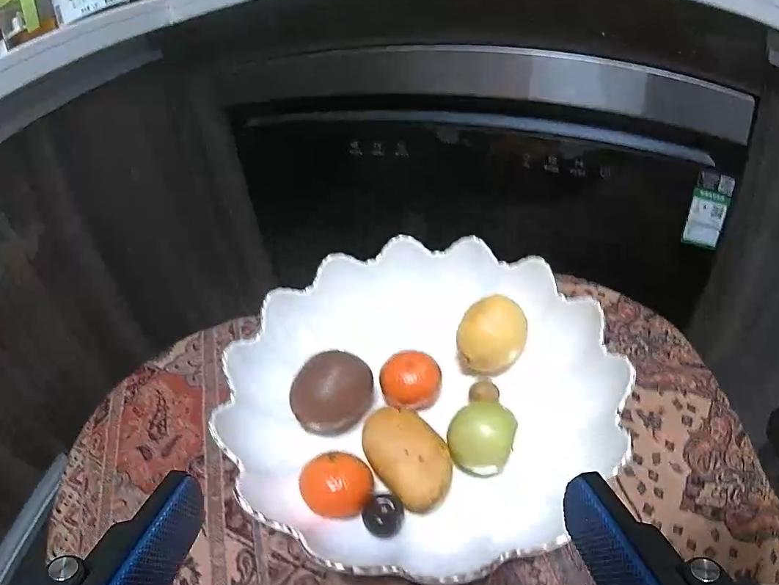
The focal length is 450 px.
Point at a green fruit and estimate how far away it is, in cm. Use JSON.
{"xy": [483, 430], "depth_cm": 27.7}
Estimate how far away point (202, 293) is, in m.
0.604
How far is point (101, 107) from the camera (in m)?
0.363
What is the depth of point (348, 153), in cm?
48.2
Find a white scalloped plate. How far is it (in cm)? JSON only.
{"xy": [409, 297], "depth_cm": 39.1}
